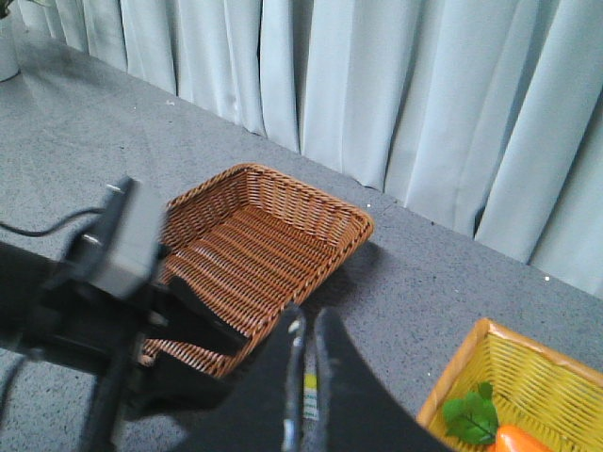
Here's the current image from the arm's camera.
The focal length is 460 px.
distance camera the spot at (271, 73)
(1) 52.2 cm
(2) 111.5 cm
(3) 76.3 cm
(3)
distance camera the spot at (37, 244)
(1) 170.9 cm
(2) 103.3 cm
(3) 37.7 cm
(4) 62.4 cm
(4)
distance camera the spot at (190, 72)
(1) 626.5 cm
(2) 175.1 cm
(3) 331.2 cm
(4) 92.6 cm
(4)
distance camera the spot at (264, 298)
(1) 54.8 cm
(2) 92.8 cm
(1)
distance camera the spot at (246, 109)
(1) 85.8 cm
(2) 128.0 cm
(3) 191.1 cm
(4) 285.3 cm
(1)
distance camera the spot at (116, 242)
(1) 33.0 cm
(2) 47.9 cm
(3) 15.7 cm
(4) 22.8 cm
(4)
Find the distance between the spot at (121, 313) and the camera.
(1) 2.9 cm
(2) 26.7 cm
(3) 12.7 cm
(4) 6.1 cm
(2)
